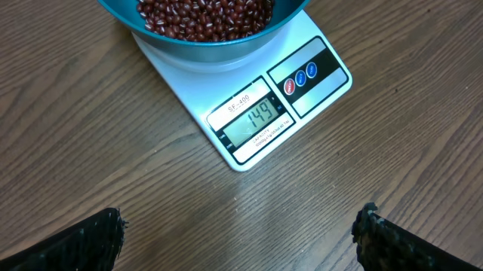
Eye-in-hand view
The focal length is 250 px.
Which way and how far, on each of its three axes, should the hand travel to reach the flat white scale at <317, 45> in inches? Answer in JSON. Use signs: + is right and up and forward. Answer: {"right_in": 2.9, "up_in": 1.8, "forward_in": 7.3}
